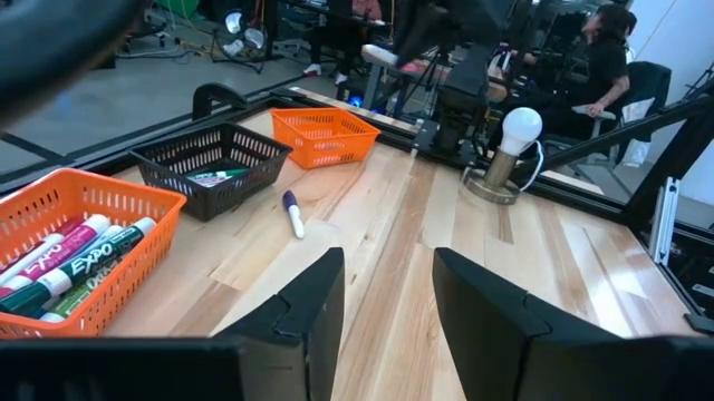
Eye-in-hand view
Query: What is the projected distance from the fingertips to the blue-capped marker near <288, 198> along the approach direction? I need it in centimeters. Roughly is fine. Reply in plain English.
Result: For the fingertips to be even with the blue-capped marker near <288, 198>, the arm must advance 33 cm.
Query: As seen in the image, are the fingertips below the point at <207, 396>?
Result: No.
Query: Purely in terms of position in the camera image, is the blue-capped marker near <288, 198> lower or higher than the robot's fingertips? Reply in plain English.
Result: The blue-capped marker near <288, 198> is higher in the camera image.
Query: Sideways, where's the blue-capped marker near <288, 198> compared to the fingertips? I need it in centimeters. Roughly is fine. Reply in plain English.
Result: For the fingers to line up with the blue-capped marker near <288, 198>, the hand should shift 10 cm left.
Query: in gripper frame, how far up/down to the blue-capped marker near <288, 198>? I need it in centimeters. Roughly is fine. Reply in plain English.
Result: The up/down offset of the blue-capped marker near <288, 198> from the tool axis, in the gripper frame, is 9 cm down.
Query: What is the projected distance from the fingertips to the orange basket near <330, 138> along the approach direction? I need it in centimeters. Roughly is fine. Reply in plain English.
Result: The approach-axis offset between the TCP and the orange basket near <330, 138> is 44 cm.
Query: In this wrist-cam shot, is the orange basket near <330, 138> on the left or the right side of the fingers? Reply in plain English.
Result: For alignment with the orange basket near <330, 138>, the direction of travel is left.
